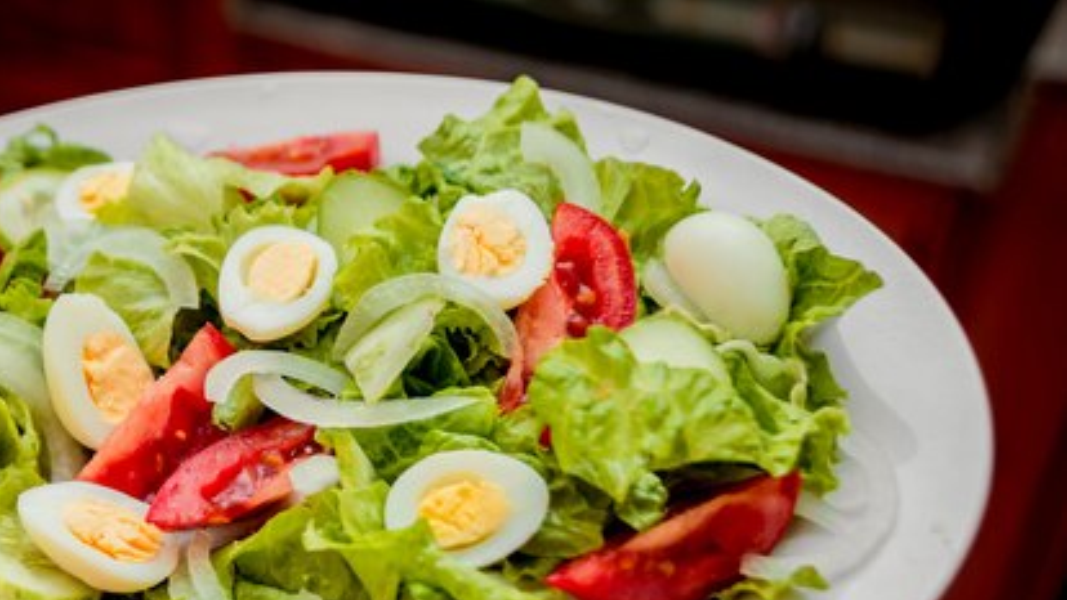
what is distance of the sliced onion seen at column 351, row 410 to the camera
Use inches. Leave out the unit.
21.6
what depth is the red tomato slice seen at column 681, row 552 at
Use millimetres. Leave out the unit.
509
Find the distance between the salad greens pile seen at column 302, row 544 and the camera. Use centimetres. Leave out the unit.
52.8
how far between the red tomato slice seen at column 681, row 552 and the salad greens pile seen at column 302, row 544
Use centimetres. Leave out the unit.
8.4
